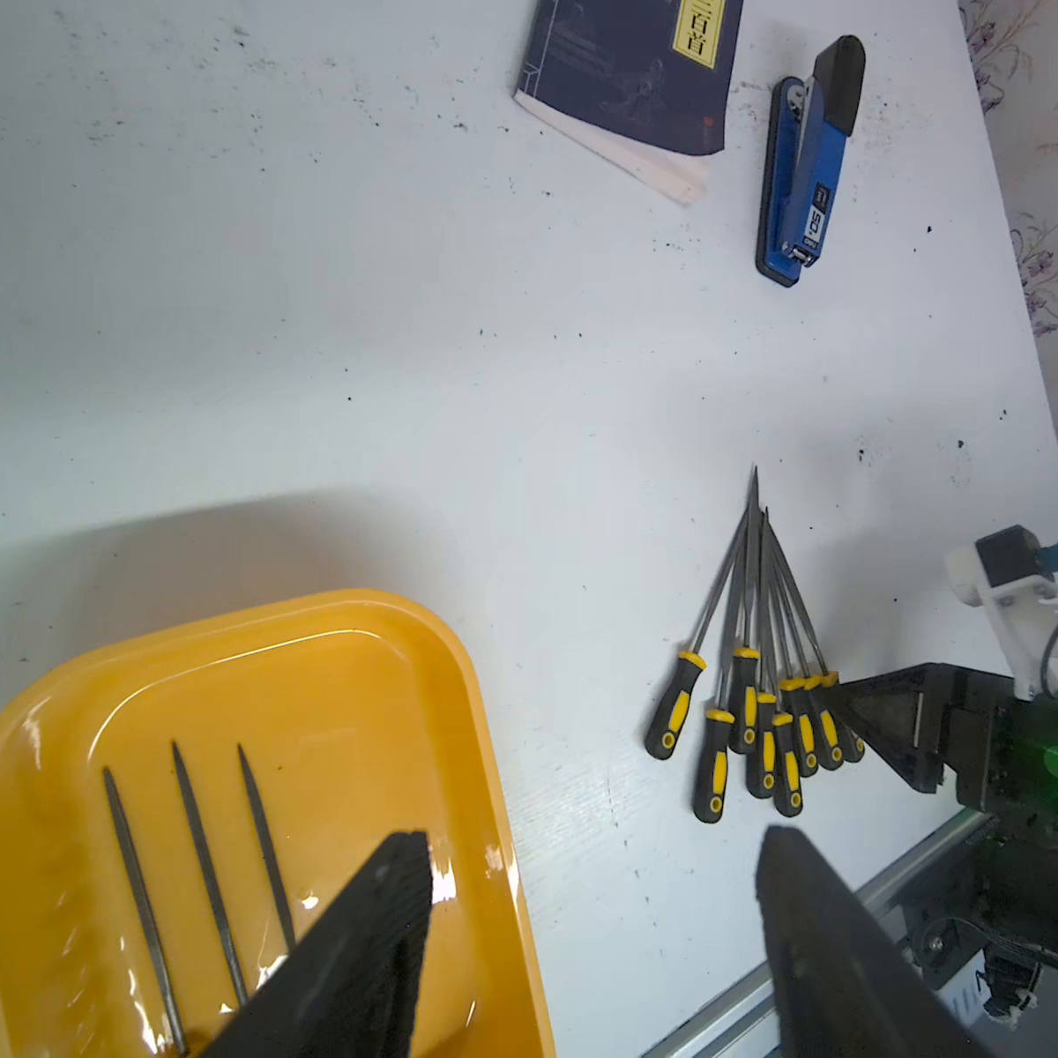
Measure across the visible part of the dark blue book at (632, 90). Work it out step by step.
True size: about 13.7 cm
Endpoints: (521, 76), (726, 103)
Size in the image = sqrt((726 - 521)^2 + (103 - 76)^2) = 207 px
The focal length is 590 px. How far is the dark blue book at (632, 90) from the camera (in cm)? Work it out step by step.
Distance from the camera = focal length * true size / size in the image = 590 * 13.7 / 207 = 39.0 cm
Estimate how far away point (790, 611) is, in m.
0.415
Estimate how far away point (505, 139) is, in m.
0.355
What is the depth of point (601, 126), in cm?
36.7
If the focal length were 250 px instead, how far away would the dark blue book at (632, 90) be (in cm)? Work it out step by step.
Distance from the camera = focal length * true size / size in the image = 250 * 13.7 / 207 = 16.5 cm
